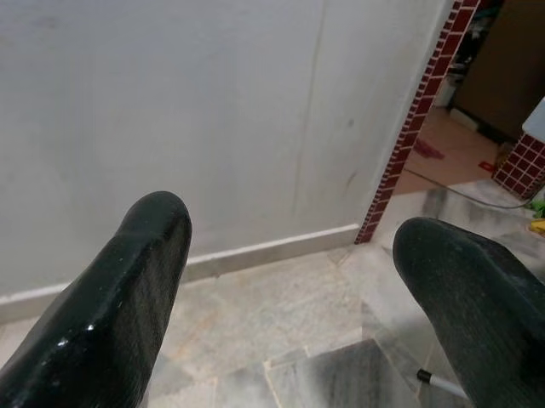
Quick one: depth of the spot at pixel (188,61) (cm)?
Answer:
62.8 cm
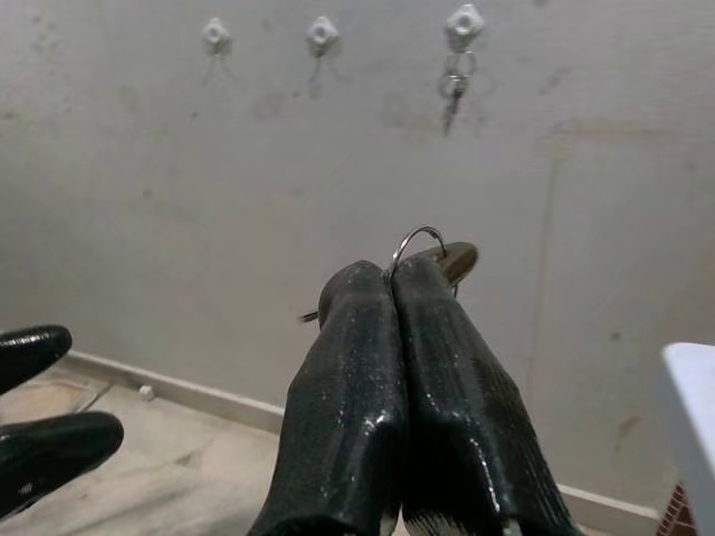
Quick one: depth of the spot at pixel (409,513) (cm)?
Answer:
6.4 cm
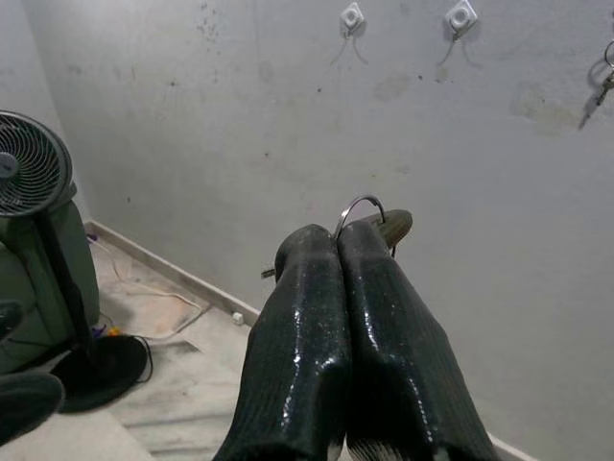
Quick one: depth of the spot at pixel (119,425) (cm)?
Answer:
101.8 cm
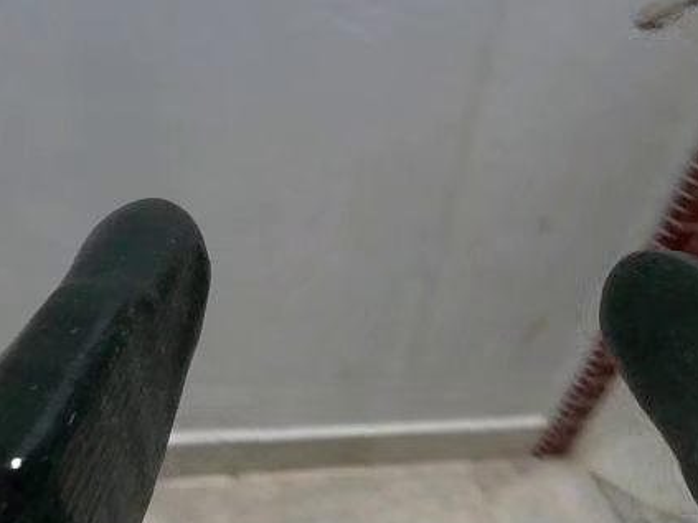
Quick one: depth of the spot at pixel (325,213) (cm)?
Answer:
76.7 cm
